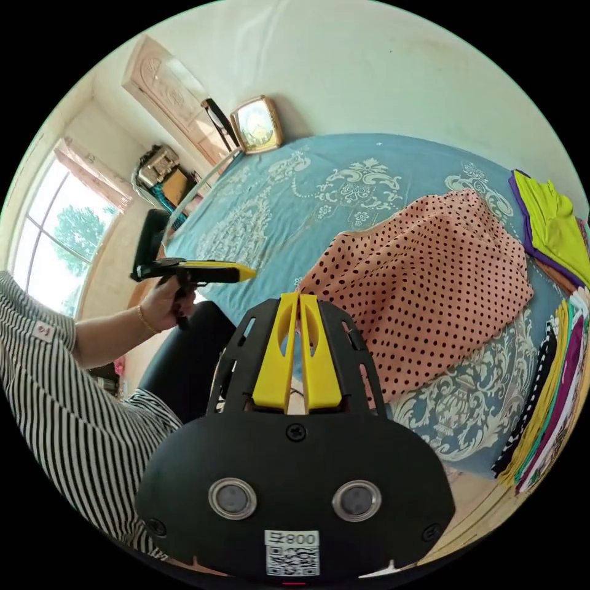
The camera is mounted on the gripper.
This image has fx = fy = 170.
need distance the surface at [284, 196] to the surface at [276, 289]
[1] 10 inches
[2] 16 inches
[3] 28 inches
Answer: [2]
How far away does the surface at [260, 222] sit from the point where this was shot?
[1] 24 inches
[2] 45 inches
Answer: [1]
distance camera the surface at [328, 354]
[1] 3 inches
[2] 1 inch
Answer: [1]
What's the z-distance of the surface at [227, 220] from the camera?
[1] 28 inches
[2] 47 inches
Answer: [1]
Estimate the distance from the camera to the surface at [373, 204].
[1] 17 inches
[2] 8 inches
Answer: [1]
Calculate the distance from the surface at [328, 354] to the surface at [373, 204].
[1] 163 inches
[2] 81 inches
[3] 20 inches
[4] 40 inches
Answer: [3]
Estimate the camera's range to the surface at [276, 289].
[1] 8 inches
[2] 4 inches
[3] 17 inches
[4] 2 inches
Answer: [3]
